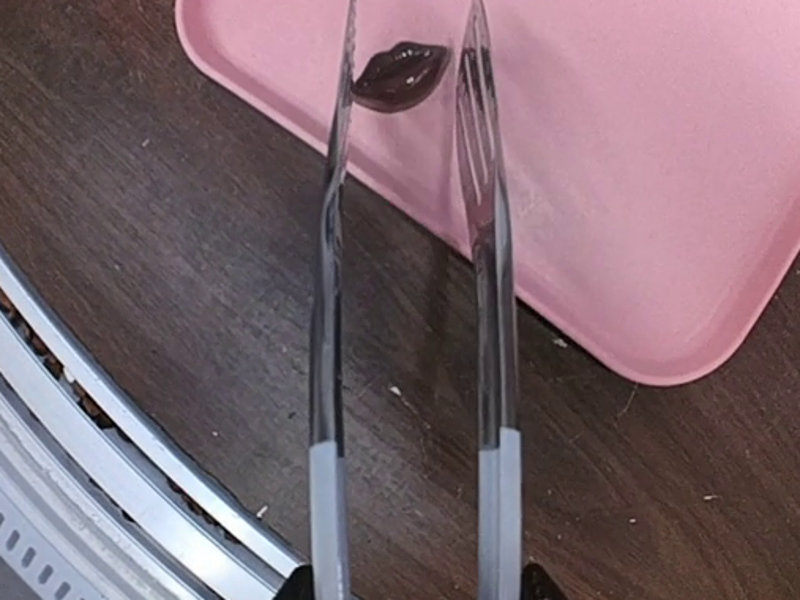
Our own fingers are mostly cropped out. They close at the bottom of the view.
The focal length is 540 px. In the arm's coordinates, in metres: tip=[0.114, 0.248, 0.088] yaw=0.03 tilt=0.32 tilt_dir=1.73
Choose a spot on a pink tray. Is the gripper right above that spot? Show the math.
Pink tray: at (691, 70)
Spot straight below the gripper: (429, 444)
Offset right in the image ≈ 0.093 m
Offset up in the image ≈ 0.125 m
Image right, in the arm's axes = (cos(yaw), sin(yaw)) = (cos(0.03), sin(0.03)) = (1.000, 0.030)
Image up, in the arm's axes = (-sin(yaw), cos(yaw)) = (-0.030, 1.000)
Move = offset right * image right + offset up * image up = 0.093 * (1.000, 0.030) + 0.125 * (-0.030, 1.000) = (0.089, 0.128) m
Goal = tip + move = (0.114, 0.248) + (0.089, 0.128) = (0.203, 0.376) m
Distance to move = sqrt(0.089^2 + 0.128^2) = 0.156 m
Lined up (within 0.02 m)? 0.156 >= 0.02, so no
